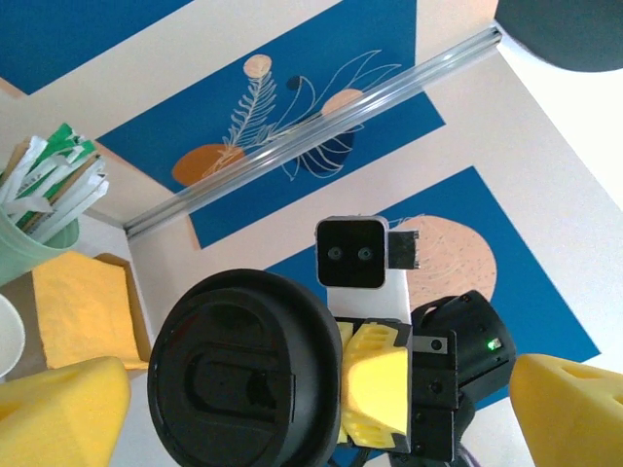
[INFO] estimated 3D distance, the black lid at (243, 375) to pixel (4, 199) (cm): 38.4
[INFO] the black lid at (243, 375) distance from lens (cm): 13.1
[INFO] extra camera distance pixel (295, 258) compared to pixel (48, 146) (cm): 41.9
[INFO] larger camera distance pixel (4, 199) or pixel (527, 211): pixel (527, 211)
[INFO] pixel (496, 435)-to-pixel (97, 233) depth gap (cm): 10.4
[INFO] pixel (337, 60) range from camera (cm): 73.7
